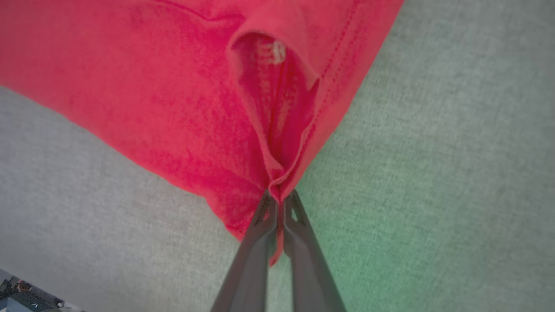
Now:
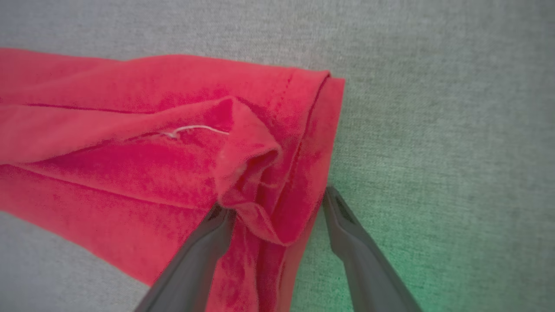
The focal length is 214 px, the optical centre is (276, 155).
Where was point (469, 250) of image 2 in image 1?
[456, 216]
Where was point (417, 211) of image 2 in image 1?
[420, 177]
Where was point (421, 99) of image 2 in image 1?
[450, 69]
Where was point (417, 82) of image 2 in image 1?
[451, 50]
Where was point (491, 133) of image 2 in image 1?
[501, 114]
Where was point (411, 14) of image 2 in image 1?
out of view
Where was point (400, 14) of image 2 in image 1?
out of view
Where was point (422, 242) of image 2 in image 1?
[419, 205]
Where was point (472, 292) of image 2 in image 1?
[449, 251]
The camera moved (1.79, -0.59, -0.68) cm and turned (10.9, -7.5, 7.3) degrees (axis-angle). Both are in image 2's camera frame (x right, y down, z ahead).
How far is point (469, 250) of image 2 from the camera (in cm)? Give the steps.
Same point in image 1: (456, 216)
Lens distortion: too large to triangulate
Estimated depth: about 8.3 cm
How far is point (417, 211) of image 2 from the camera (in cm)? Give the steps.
Same point in image 1: (420, 177)
Lens distortion: small
With the camera's turn undone = (420, 177) rotated by (-10.9, 7.5, -7.3) degrees = (475, 201)
Shift in x = 475 - 417 = 58 px
Pixels from centre = 475 - 276 = 199 px
Depth = (focal length * move right - pixels from centre * move ahead) / shift = (214 * 1.79 - 199 * (-0.68)) / 58 = (383.06 - (-135.32)) / 58 = 518.38 / 58 = 8.9 cm
